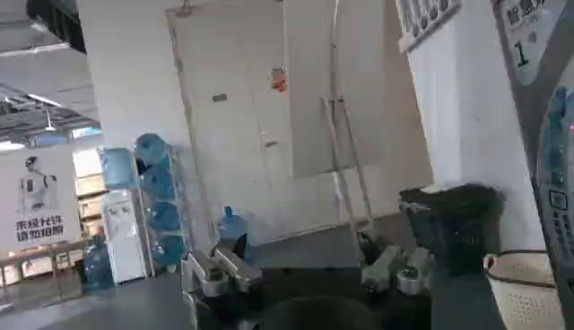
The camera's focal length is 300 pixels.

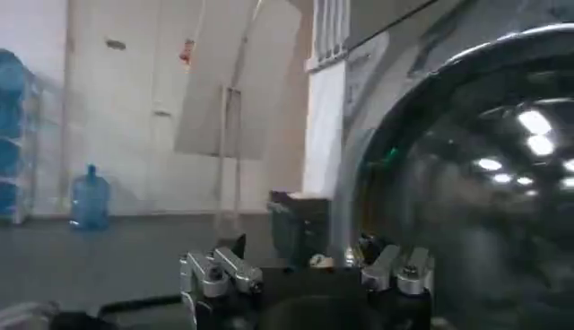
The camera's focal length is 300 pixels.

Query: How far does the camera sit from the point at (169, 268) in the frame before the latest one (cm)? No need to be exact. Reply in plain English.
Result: That's 317 cm.
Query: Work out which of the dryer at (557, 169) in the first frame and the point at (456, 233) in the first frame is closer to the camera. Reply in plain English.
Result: The dryer at (557, 169) in the first frame sits closer.
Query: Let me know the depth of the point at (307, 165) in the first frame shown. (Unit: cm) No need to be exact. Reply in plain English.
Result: Estimated at 157 cm.
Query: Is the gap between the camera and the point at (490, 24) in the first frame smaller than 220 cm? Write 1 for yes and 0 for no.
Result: 1
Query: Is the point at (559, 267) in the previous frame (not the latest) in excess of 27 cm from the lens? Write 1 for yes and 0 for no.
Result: 1
